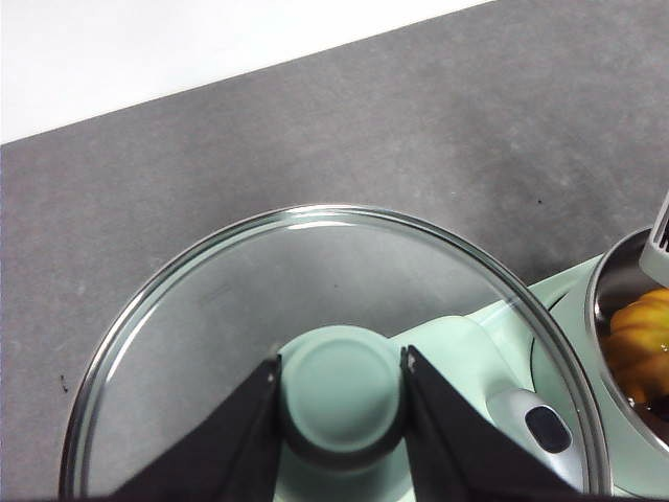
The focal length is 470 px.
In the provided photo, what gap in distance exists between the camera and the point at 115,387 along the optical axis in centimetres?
14.4

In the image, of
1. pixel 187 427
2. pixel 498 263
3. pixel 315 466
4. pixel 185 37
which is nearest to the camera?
pixel 315 466

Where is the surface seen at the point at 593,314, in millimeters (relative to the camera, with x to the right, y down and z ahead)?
(138, 35, 262)

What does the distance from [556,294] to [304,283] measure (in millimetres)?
208

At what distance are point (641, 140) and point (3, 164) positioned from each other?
665 mm

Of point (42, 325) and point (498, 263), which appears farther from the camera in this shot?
point (42, 325)

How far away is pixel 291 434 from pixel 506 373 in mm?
239

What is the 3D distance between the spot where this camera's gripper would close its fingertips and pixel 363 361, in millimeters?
18

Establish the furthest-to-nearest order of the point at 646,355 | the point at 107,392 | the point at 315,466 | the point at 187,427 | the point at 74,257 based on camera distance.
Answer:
the point at 74,257 → the point at 187,427 → the point at 646,355 → the point at 107,392 → the point at 315,466

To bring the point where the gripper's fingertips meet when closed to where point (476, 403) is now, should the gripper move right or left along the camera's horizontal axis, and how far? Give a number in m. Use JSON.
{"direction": "right", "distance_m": 0.081}

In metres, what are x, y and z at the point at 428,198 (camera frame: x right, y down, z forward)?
(0.085, -0.053, 0.472)

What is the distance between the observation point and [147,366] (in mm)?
378

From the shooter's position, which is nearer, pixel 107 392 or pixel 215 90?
pixel 107 392

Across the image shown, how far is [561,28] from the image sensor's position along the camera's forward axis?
1.965ft

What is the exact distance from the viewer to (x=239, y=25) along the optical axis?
19.70 inches

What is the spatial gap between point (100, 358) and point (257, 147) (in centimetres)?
38.7

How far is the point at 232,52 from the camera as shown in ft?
1.723

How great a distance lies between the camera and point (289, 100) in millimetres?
538

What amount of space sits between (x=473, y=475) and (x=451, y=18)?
2.101 feet

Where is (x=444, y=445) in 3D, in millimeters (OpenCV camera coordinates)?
(17, 33, 81)

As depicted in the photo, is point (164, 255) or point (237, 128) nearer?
point (164, 255)

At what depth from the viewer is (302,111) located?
20.90 inches

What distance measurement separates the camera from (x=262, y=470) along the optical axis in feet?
0.321

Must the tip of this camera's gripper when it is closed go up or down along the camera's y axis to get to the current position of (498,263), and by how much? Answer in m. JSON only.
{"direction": "up", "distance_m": 0.026}

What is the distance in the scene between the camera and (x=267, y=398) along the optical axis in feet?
0.319

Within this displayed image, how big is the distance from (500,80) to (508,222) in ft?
0.642

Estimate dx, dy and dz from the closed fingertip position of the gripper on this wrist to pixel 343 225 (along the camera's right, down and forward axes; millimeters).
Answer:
(-1, -39, 50)
